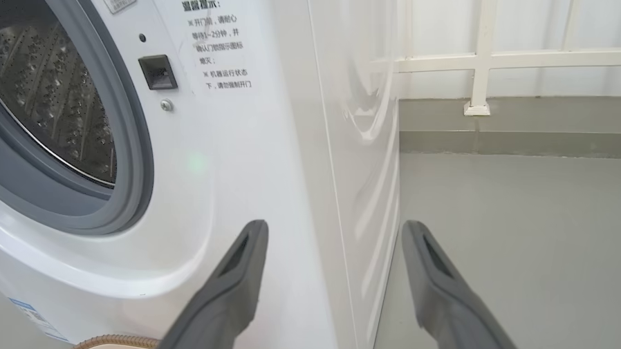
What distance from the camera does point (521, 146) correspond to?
0.954 meters

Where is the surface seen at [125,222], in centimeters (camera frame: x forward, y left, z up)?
(34.4, 18.7, -4.9)

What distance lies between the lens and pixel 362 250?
39.2 cm

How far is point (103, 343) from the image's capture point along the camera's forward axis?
44.7 cm

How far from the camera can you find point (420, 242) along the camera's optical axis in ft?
0.305

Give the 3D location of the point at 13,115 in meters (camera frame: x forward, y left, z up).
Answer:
(0.458, 0.393, 0.077)

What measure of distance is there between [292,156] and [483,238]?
2.115 ft

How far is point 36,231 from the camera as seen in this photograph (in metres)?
0.424

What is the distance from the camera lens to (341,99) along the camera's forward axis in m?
0.288

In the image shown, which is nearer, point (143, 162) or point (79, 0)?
point (79, 0)

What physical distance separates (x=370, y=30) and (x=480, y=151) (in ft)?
2.507

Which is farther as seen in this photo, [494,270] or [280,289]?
[494,270]

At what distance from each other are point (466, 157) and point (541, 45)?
16.12 inches

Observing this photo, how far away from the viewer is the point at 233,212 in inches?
10.09

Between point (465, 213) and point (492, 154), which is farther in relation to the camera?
point (492, 154)

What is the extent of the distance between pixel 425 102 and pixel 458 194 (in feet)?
1.581

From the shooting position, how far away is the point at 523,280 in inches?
23.47

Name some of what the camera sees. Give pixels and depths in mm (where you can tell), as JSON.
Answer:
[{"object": "steel drum", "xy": [34, 86]}, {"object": "low grey kerb", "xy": [572, 133], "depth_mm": 896}, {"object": "white railing", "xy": [483, 57], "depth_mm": 988}]
